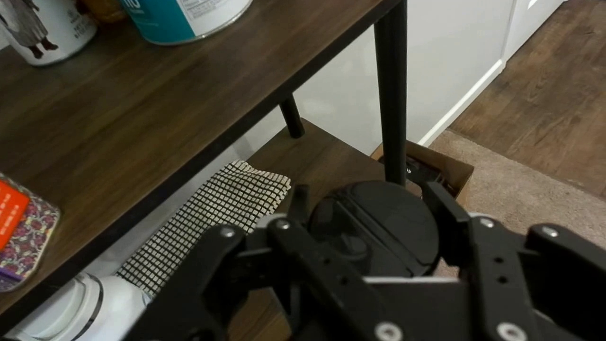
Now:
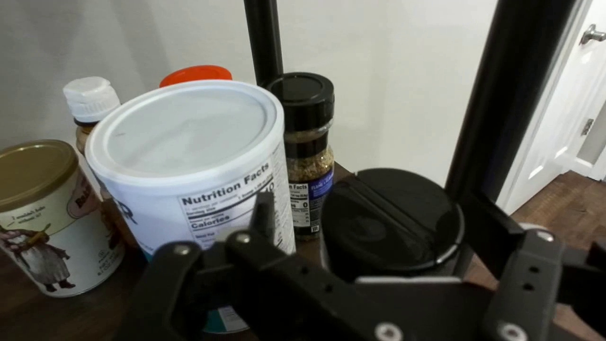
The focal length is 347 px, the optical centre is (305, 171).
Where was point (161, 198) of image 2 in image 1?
out of view
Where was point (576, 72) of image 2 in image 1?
out of view
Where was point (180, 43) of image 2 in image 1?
out of view
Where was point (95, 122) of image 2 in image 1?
out of view
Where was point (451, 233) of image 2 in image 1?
moved
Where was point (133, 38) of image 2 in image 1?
out of view
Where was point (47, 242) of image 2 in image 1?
out of view
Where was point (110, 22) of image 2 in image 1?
out of view
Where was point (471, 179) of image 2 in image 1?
out of view
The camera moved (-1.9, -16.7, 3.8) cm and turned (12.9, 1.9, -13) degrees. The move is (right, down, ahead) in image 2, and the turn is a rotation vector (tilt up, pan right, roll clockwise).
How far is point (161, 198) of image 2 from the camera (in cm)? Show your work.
In image 1: out of view, so can't triangulate
Estimated depth ~ 15.6 cm
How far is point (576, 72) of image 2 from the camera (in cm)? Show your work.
In image 1: out of view, so can't triangulate
Estimated depth ~ 134.7 cm
